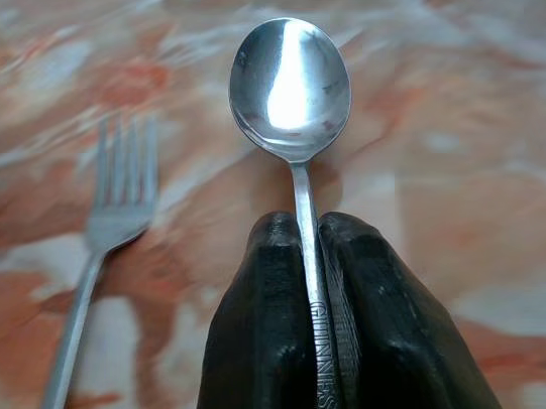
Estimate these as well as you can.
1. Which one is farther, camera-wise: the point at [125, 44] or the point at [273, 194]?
the point at [125, 44]
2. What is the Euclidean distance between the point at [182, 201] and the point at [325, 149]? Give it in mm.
around 52 millimeters
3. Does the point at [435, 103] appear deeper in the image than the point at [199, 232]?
yes
